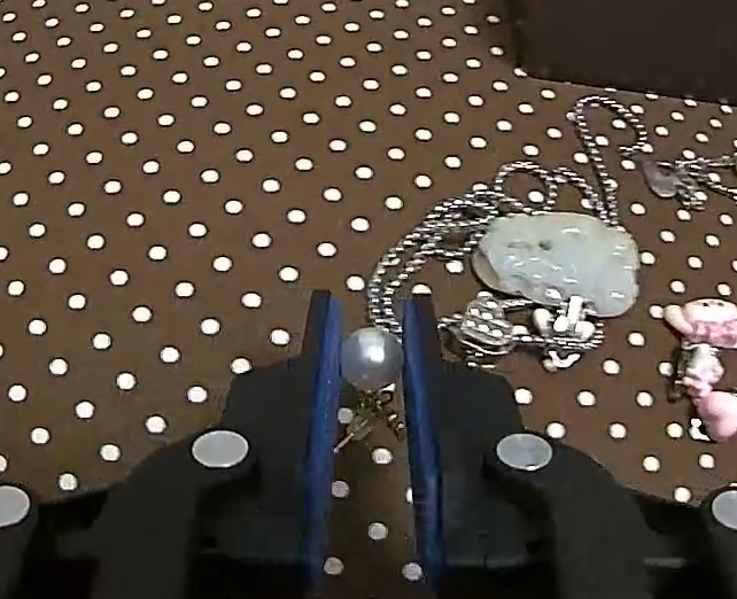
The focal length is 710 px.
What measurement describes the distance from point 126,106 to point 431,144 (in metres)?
0.089

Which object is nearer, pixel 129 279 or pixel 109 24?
pixel 129 279

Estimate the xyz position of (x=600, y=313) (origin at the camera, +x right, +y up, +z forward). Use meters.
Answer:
(0.059, -0.005, 0.174)

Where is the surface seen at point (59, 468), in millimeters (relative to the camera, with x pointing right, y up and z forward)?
(-65, -39, 140)

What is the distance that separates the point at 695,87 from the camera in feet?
0.730

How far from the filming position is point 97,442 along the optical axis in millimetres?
144

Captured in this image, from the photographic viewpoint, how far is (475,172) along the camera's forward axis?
0.197 m

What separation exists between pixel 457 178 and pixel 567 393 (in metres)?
0.068

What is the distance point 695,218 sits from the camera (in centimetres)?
20.1

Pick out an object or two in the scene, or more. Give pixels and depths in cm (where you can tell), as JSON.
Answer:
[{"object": "dotted tablecloth", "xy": [140, 111], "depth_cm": 18.9}, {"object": "pearl earring", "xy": [372, 358], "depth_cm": 12.1}, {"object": "silver chain", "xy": [443, 227]}]

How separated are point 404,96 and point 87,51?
10.0 cm

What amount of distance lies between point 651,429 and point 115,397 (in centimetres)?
12.6

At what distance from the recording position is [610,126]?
214 millimetres

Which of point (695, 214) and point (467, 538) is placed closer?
point (467, 538)

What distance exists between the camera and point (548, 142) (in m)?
0.207

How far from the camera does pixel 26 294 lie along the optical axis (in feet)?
0.515

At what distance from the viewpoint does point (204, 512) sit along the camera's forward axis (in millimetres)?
77
